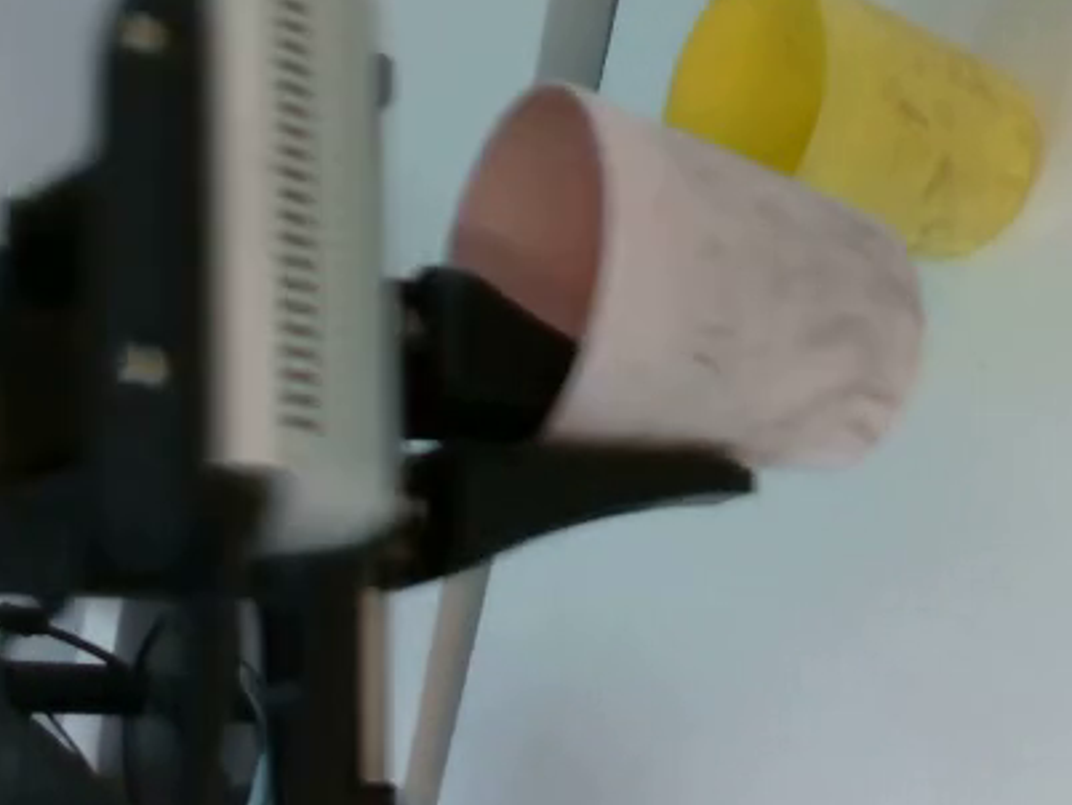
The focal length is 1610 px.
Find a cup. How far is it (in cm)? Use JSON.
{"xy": [801, 75], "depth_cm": 46.3}
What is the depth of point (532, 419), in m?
0.306
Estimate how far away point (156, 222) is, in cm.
23.0
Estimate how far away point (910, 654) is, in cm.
47.2
